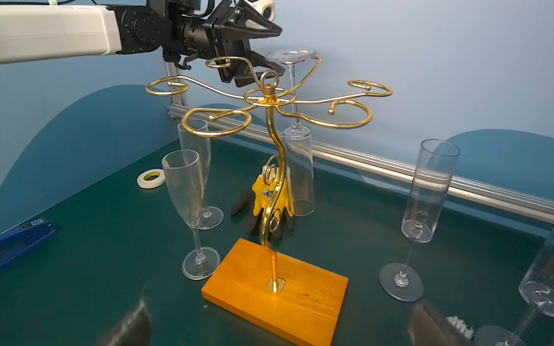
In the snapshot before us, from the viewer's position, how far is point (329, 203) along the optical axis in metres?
0.671

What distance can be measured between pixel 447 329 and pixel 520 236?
0.661 meters

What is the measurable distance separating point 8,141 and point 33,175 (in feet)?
0.307

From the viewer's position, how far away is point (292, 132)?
1.418 ft

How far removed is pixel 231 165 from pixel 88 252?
0.388m

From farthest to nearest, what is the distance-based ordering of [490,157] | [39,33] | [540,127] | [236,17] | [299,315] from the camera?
1. [490,157]
2. [540,127]
3. [299,315]
4. [236,17]
5. [39,33]

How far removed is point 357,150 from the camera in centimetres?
72.5

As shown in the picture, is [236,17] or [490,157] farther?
[490,157]

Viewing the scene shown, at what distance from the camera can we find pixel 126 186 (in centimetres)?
74.2

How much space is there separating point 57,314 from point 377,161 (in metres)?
0.665

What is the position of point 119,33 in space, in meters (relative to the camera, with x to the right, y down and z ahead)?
(-0.209, -0.175, 0.365)

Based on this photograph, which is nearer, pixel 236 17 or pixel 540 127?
pixel 236 17

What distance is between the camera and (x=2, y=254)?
54.1 cm

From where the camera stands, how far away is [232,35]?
0.392 metres

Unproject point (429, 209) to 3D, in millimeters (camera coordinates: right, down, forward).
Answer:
(213, 46, 401)

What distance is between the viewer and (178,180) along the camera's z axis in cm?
41.8

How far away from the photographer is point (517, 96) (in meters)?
0.509
